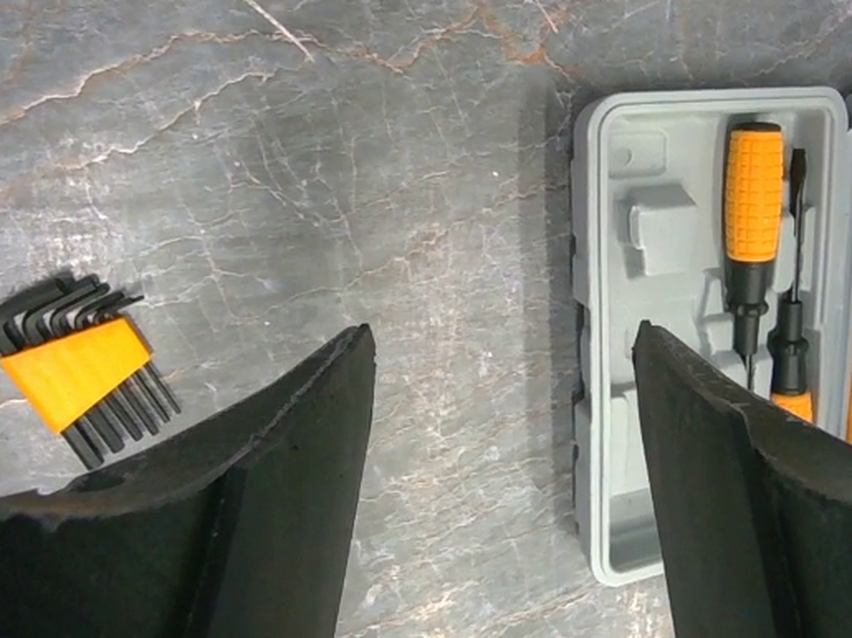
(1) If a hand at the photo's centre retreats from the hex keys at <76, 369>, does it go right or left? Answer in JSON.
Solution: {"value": "right"}
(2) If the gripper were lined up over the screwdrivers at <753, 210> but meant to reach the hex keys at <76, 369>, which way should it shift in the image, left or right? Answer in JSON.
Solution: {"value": "left"}
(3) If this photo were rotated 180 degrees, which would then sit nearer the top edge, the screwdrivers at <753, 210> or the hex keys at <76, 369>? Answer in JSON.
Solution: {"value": "the hex keys"}
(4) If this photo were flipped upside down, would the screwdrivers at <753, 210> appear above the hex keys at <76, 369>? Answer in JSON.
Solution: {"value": "no"}
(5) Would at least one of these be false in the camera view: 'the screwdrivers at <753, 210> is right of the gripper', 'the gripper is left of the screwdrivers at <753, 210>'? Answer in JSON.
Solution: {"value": "no"}
